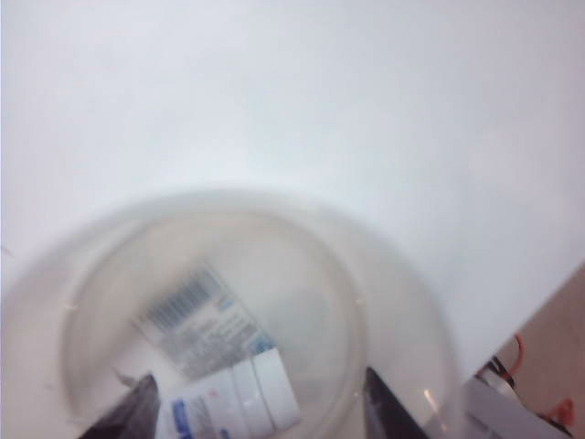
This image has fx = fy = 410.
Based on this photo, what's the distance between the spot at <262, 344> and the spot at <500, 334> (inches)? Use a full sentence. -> In the real scene, the spot at <262, 344> and the spot at <500, 334> are separated by 5.1 in, point to point.
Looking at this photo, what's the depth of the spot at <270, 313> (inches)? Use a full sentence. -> The camera is separated from the spot at <270, 313> by 7.7 in.
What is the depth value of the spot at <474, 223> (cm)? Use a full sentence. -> The spot at <474, 223> appears at a camera distance of 21.3 cm.
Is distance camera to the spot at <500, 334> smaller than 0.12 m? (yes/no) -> No
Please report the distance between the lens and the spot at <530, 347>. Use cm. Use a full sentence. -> The estimated depth of the spot at <530, 347> from the camera is 110.0 cm.
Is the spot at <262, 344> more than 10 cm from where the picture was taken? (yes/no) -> Yes
